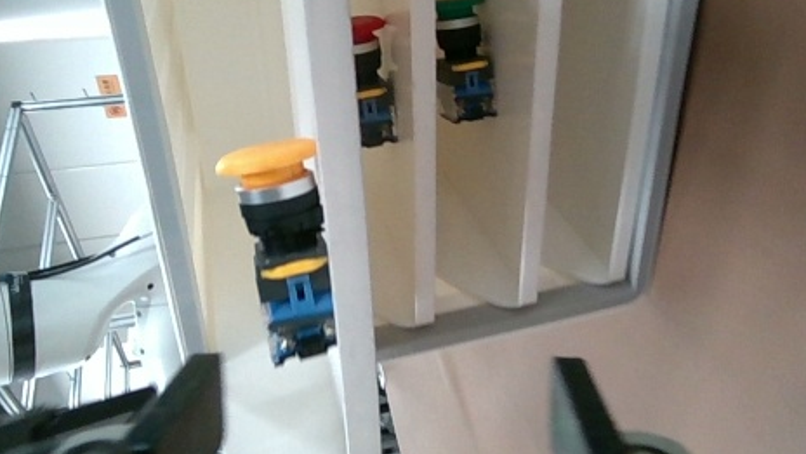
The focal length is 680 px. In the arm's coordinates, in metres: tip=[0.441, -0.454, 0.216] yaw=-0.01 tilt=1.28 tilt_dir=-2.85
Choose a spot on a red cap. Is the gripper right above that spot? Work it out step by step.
Red cap: at (365, 26)
Where the gripper would land: right of the picture
Offset right in the picture ≈ -0.267 m
Offset up in the picture ≈ 0.038 m
Picture right, in the arm's axes = (cos(yaw), sin(yaw)) = (cos(-0.01), sin(-0.01)) = (1.000, -0.010)
Picture up, in the arm's axes = (-sin(yaw), cos(yaw)) = (0.010, 1.000)
Move = offset right × picture right + offset up × picture up = -0.267 × (1.000, -0.010) + 0.038 × (0.010, 1.000) = (-0.267, 0.041) m
Target = tip + move = (0.441, -0.454) + (-0.267, 0.041) = (0.174, -0.413) m
Distance to move = √((-0.267)² + 0.041²) = 0.270 m
Lined up (within 0.02 m)? 0.270 ≥ 0.02, so no
